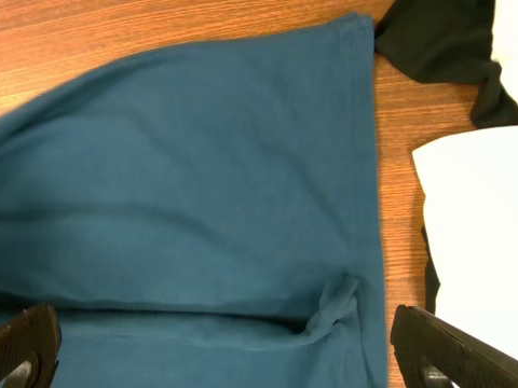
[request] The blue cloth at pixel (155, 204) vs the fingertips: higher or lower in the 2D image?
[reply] Higher.
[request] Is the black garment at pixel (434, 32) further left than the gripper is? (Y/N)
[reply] N.
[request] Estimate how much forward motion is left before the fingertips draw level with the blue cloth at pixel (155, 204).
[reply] 22.9 cm.
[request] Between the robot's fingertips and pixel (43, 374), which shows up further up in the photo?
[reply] The robot's fingertips.
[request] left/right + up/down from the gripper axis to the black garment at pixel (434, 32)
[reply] Right 15.6 cm, then up 7.3 cm.
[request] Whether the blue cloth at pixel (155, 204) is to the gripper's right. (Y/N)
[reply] N.
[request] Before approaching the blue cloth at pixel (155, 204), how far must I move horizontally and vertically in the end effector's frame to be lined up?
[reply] Left 7.5 cm, then down 7.8 cm.
